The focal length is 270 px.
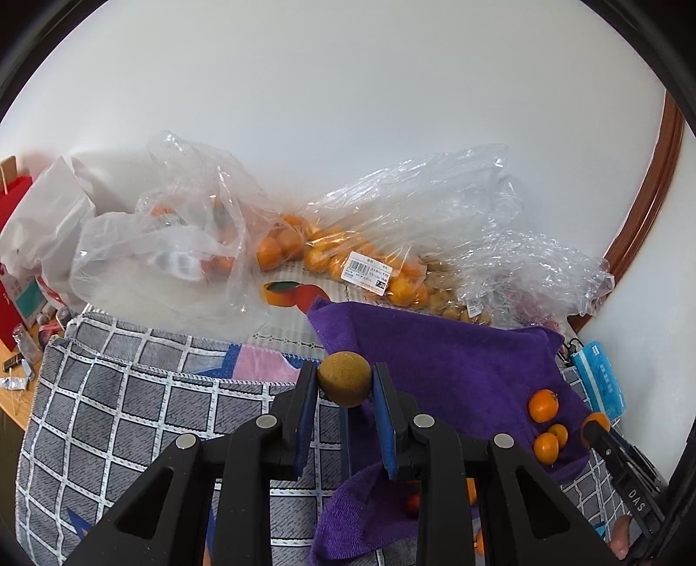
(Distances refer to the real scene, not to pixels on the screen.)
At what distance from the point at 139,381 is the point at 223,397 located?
0.078 meters

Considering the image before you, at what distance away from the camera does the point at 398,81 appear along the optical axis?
0.245 m

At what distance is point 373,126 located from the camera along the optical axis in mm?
288

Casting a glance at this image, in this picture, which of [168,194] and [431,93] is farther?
[431,93]

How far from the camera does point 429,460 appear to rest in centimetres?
6.0

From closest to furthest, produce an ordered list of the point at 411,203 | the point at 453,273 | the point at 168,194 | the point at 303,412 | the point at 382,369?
the point at 303,412, the point at 382,369, the point at 168,194, the point at 411,203, the point at 453,273

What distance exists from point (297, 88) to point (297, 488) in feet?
1.335

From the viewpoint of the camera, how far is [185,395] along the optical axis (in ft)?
0.586

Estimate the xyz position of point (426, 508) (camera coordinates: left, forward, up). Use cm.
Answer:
(-2.0, 4.6, -4.8)

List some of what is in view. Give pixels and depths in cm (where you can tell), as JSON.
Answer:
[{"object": "round brown fruit", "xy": [345, 378], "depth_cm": 10.7}, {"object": "red bag", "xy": [9, 206]}, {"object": "purple towel", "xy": [435, 357], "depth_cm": 28.0}, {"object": "grey checked cloth", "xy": [131, 401], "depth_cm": 15.4}]

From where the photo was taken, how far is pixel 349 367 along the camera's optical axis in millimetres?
109

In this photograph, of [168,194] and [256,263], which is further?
[256,263]

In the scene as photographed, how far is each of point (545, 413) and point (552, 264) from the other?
0.612 feet

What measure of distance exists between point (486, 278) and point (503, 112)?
0.251 m

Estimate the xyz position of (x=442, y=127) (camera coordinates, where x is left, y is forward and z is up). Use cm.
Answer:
(-13.4, 28.6, 23.5)

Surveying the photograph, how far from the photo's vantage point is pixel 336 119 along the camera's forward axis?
0.280m

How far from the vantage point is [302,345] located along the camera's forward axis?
250 mm

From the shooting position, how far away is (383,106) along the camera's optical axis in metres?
0.270
